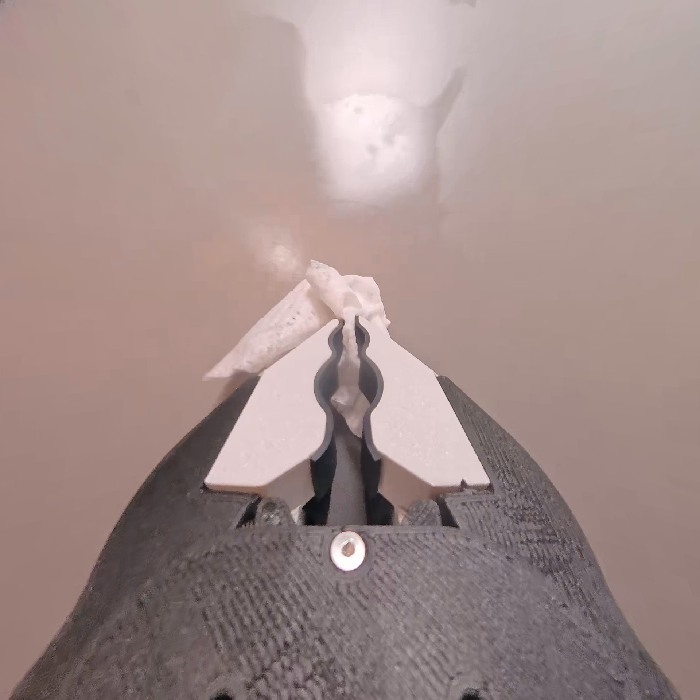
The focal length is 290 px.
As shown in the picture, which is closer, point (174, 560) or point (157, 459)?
point (174, 560)

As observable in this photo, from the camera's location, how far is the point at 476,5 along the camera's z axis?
177mm

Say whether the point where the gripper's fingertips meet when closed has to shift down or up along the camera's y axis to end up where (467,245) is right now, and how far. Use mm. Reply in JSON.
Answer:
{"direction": "up", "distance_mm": 43}

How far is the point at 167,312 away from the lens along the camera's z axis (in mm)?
154

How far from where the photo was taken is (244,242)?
159 millimetres

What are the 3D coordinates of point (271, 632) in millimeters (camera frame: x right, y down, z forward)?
(-11, 40, 41)

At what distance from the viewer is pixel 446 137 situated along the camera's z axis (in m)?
0.168

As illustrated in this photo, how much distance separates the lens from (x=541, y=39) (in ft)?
0.575

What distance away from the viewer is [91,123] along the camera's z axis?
16.3 cm

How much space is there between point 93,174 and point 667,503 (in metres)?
0.348

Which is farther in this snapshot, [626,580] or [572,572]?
[626,580]

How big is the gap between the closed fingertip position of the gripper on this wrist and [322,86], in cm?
13.9

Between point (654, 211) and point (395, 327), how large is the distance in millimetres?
162

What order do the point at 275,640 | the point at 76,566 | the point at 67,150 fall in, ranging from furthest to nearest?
the point at 67,150
the point at 76,566
the point at 275,640

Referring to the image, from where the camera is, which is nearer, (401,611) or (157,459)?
(401,611)

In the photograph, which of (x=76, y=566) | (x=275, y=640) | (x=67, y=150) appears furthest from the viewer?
(x=67, y=150)

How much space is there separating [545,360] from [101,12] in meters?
0.320

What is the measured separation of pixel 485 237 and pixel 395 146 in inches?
2.87

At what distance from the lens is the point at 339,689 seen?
0.122ft

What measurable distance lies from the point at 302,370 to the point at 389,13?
225 millimetres

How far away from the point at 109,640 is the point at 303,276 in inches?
5.58

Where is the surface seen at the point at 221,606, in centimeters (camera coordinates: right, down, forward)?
(-1.9, 3.8, 4.4)

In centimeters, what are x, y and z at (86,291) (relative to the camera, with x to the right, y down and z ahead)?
(-13.8, -3.1, 15.4)

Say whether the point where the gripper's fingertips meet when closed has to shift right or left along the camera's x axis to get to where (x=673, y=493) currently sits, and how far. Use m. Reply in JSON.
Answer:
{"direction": "right", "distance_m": 0.165}

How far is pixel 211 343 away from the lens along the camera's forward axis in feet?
0.502

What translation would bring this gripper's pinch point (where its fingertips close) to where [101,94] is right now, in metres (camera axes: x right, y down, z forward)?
(-0.140, -0.129, 0.013)

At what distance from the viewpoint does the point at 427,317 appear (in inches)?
6.19
